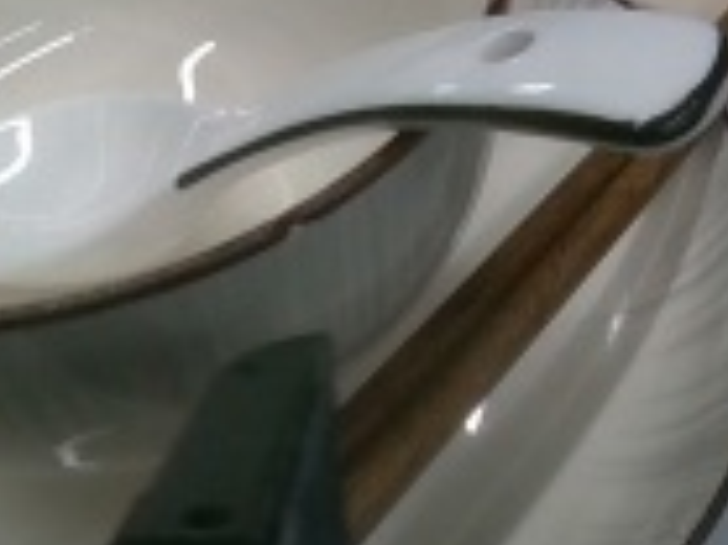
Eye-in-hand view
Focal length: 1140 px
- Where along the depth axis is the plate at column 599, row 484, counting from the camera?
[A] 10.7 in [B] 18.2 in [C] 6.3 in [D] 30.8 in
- C
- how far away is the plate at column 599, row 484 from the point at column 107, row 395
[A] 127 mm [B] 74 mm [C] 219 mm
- B
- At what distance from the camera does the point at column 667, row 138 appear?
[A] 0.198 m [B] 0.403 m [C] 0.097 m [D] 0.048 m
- C
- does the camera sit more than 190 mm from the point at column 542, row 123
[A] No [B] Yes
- A
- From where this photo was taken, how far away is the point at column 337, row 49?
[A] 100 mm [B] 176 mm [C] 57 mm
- B
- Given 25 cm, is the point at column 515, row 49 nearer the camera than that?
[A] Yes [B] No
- A
